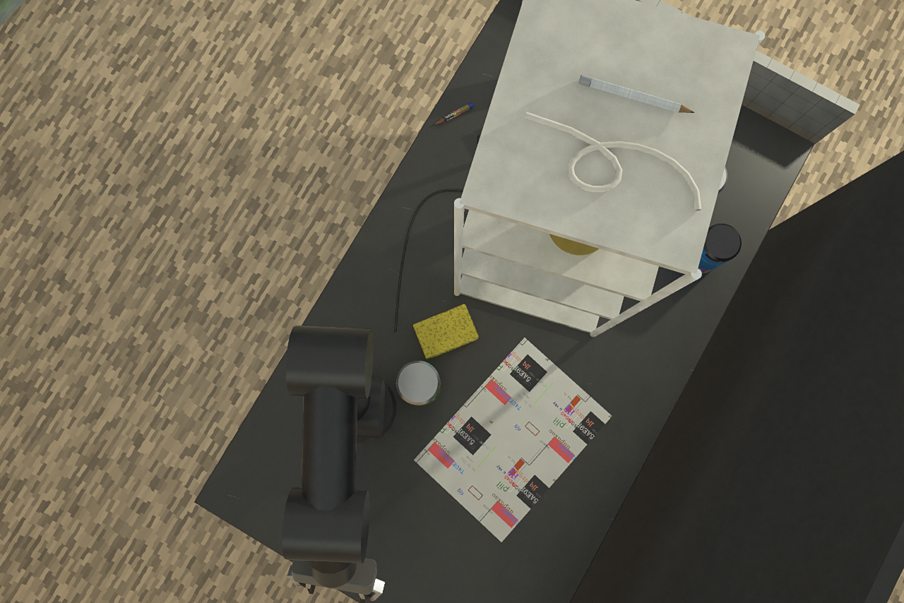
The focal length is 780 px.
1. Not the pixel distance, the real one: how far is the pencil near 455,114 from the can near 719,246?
1.8 feet
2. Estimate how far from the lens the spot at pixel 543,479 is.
4.6 feet
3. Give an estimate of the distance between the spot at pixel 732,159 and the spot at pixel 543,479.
2.3 feet
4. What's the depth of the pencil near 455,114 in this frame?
4.8 feet
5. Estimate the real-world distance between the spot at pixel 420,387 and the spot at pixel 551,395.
0.8 feet
